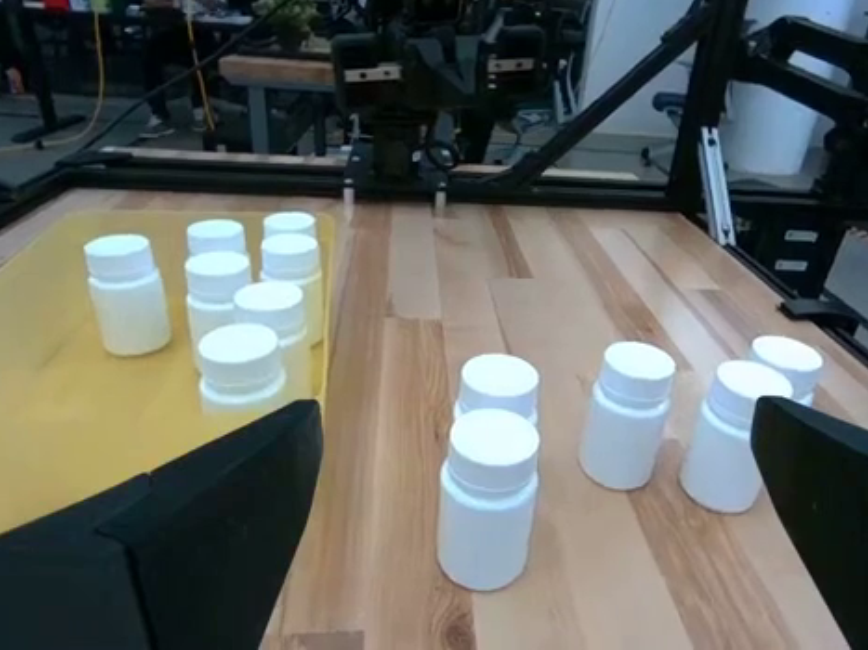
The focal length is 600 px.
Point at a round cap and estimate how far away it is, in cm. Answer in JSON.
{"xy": [495, 435], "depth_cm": 23.7}
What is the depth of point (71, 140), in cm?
353.3
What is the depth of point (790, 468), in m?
0.095
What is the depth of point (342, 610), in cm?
24.3
